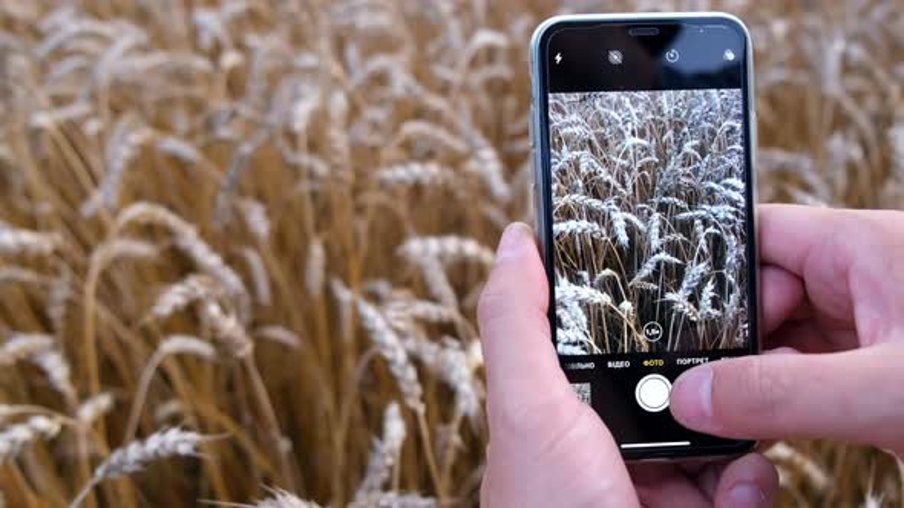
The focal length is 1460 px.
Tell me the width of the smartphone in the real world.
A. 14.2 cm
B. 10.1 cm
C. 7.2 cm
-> C
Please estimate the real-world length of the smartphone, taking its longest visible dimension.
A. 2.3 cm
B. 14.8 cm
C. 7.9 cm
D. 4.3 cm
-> B
